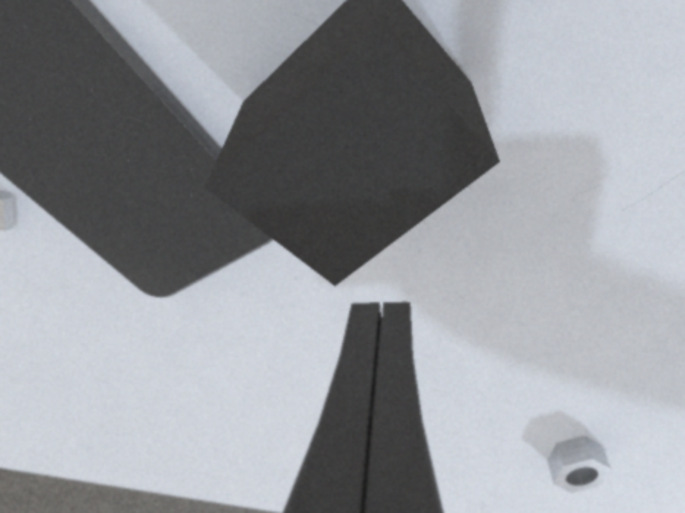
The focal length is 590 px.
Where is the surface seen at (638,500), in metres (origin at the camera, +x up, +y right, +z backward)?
(-0.175, 0.212, -0.395)

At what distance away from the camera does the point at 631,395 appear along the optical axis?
32.7 centimetres

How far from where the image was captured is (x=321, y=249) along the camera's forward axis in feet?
0.632

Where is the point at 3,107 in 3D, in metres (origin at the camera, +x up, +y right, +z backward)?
(0.053, -0.118, -0.231)

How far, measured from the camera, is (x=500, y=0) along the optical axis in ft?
0.664

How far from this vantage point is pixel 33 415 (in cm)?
35.0

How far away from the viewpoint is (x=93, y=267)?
285 millimetres

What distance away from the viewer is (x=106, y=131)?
234 millimetres

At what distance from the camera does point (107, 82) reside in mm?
223

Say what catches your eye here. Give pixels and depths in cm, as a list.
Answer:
- nut (575, 458): 34.3 cm
- block (354, 137): 16.8 cm
- phone (34, 85): 22.5 cm

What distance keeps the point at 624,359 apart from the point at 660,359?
22mm

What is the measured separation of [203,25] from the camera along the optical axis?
0.216 m
